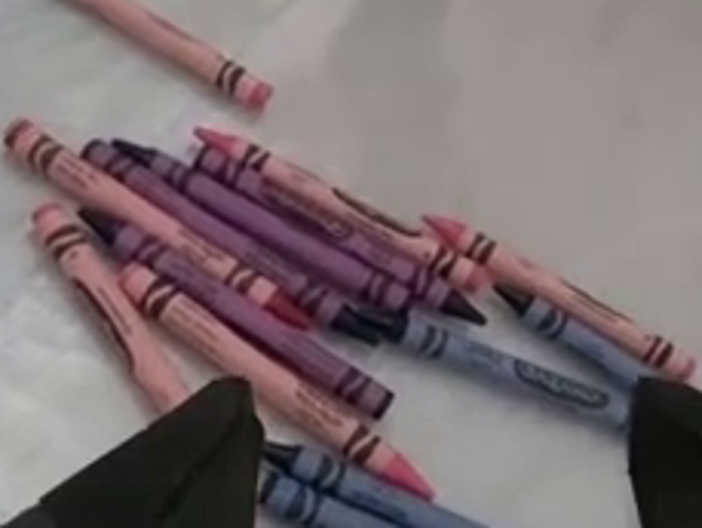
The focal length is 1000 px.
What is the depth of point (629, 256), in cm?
32.1
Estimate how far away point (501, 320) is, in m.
0.284
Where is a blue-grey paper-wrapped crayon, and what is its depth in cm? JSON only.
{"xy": [314, 465], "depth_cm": 22.1}
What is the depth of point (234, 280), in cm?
24.3
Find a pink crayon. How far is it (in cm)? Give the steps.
Location: (176, 311)
Edges: (123, 275), (432, 496)
Apparent size = sqrt((432 - 123)**2 + (496 - 275)**2) = 380 px
Physical size ~ 8.9 cm
Depth = focal length * physical size / apparent size = 1000 * 8.9 / 380 = 23.4 cm
